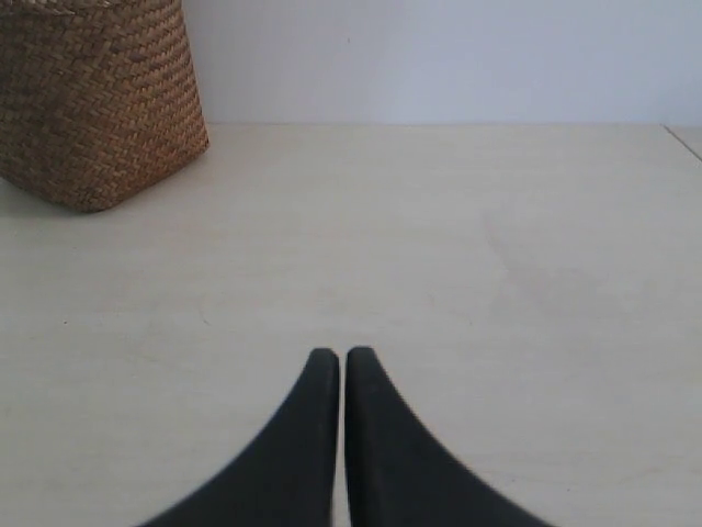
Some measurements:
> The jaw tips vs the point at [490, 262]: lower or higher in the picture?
lower
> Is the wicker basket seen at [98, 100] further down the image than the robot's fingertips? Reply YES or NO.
NO
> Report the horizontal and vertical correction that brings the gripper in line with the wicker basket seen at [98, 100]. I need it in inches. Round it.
8 left, 1 up
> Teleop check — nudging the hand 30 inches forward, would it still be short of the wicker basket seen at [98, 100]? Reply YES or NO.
NO
